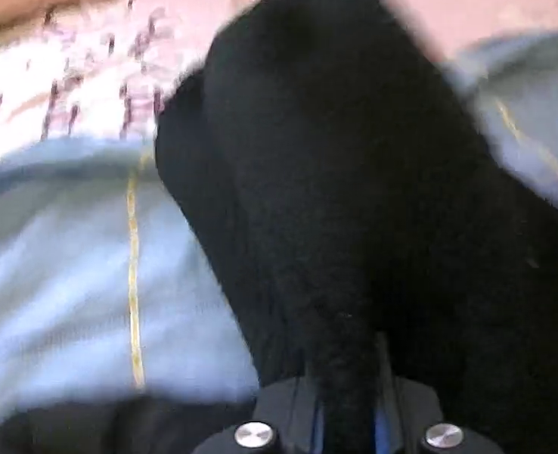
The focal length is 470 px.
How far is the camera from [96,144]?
324 millimetres

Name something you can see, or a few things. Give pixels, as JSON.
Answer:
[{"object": "large black knitted garment", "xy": [316, 172]}]

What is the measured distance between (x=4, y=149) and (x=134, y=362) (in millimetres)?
275

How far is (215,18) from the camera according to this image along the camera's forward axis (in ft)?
1.695

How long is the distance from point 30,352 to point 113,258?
3.20 inches

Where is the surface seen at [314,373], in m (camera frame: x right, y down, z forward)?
(0.007, 0.032, 0.097)

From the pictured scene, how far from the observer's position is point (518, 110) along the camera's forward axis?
0.344 metres

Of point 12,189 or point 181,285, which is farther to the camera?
point 12,189

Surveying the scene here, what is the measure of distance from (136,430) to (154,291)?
0.323ft

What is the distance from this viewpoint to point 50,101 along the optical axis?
1.408 feet

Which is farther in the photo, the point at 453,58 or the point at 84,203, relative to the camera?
the point at 453,58

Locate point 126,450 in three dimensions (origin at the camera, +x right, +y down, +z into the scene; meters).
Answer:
(-0.067, 0.092, 0.172)

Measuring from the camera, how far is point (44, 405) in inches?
7.27

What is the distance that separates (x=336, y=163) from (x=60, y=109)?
1.265 ft

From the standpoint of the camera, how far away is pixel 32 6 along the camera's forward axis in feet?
2.053

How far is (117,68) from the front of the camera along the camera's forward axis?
0.453 metres

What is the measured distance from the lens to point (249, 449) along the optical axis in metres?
0.073

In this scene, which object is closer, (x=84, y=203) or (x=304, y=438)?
(x=304, y=438)
